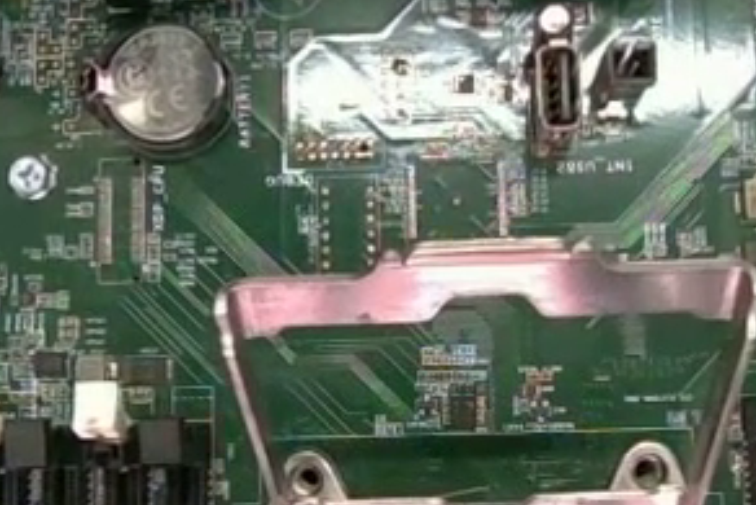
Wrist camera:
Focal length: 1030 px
Is the coin battery seen at (x=166, y=84) to the right of the cpu cover seen at (x=490, y=345) or to the left of it, in the image?
1: left
2: right
1: left
Is the coin battery seen at (x=166, y=84) too wide to be grasped by fingers that can open only to 1 centimetre?
1: No
2: Yes
2: Yes
Select down or up: on screen, which way is the coin battery seen at (x=166, y=84) from the cpu cover seen at (x=490, y=345)?
1: up
2: down
1: up
